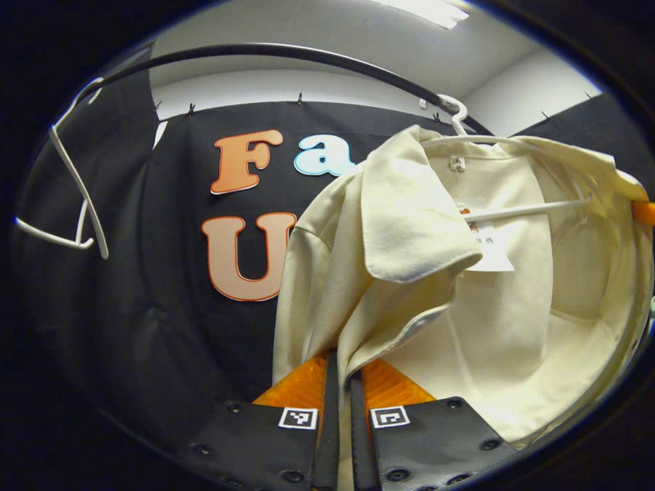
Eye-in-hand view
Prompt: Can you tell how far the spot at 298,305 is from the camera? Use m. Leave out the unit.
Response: 0.182

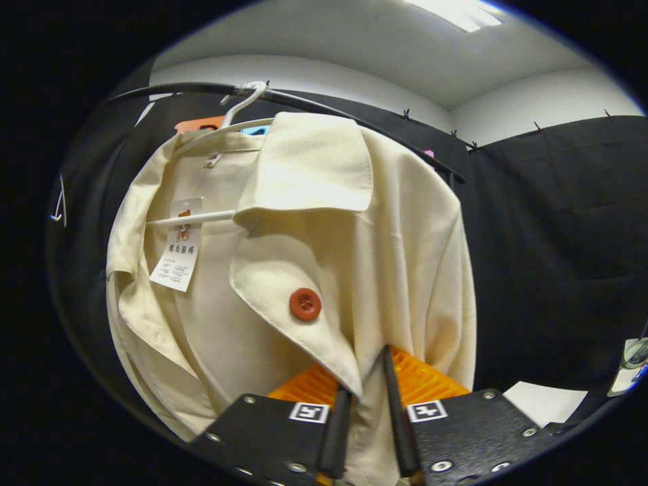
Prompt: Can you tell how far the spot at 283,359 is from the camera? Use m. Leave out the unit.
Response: 0.141

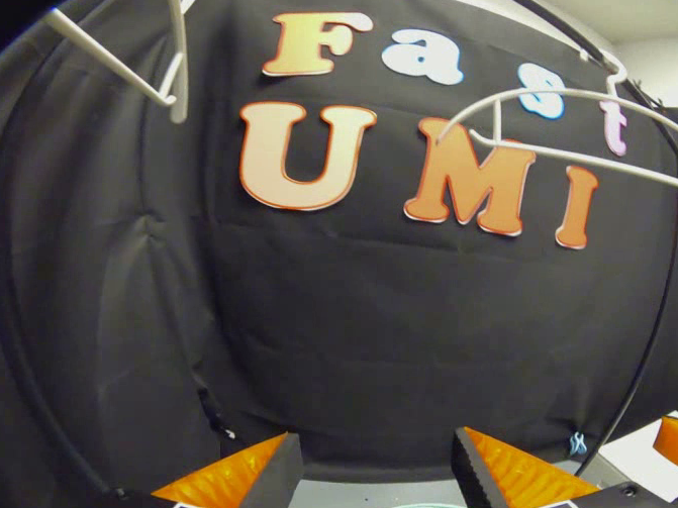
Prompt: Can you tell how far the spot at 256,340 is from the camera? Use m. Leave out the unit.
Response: 0.837

